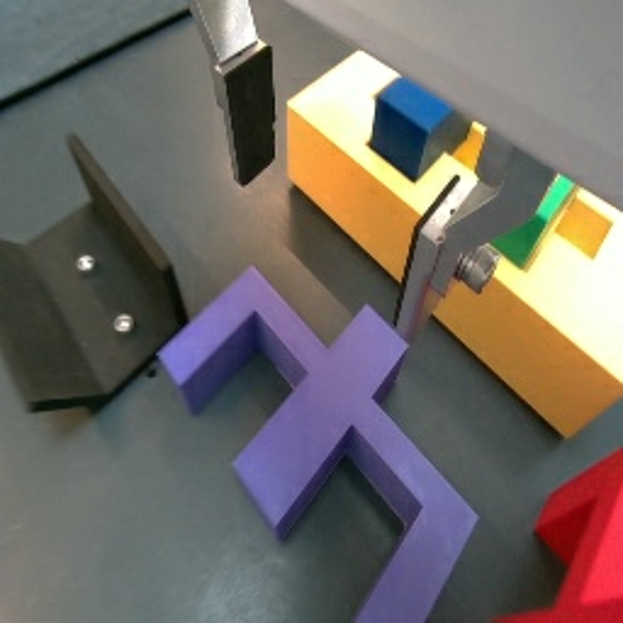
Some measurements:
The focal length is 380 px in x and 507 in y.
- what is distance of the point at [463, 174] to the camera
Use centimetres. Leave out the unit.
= 23.4
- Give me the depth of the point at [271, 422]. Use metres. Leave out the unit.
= 0.188
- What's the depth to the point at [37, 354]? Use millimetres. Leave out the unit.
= 203
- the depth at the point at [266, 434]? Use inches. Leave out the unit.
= 7.3
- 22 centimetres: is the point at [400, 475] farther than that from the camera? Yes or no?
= no
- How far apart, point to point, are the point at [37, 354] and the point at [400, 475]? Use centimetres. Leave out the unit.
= 19.5
